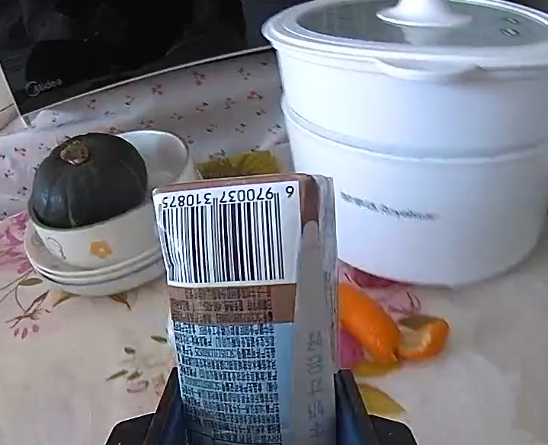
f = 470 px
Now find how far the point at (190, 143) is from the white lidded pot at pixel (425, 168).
~33.5 cm

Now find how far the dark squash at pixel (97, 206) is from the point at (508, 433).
~33.7 cm

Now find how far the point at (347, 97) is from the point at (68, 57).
~31.1 cm

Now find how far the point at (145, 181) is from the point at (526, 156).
~29.7 cm

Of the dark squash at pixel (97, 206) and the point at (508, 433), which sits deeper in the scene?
The dark squash at pixel (97, 206)

